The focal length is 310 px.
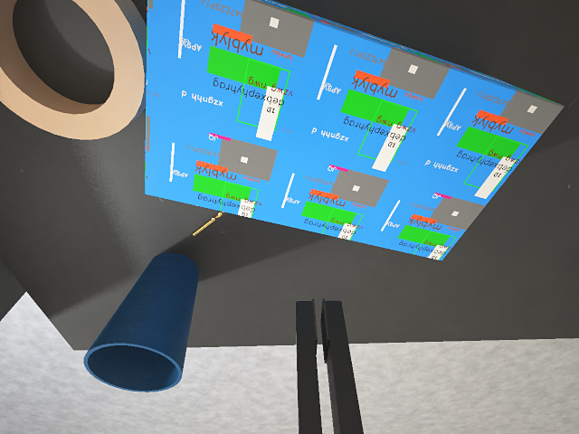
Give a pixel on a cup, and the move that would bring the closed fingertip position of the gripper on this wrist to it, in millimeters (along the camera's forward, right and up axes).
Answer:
[149,327], offset (125, -124, -51)

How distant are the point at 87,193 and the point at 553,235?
465 mm

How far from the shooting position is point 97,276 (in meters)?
0.351

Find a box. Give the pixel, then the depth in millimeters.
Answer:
[326, 125], 170 millimeters

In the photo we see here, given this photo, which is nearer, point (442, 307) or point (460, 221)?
point (460, 221)

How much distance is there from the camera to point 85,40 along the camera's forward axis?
0.702ft

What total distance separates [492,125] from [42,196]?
0.366 m

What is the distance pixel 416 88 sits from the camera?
0.520 feet

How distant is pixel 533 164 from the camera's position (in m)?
0.271

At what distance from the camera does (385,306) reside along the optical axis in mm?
386

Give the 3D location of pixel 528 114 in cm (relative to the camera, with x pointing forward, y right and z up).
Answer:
(16.7, 13.0, 5.6)

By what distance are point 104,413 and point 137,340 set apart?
2.322 meters

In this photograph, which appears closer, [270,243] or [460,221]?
[460,221]

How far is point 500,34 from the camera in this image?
0.213m

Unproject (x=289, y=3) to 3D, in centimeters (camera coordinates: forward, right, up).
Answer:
(20.2, 0.0, 14.0)

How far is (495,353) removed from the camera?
1.559 metres

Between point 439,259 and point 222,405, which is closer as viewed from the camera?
point 439,259

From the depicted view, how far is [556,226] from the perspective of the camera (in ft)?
1.023

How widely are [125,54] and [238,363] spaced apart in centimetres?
166.8
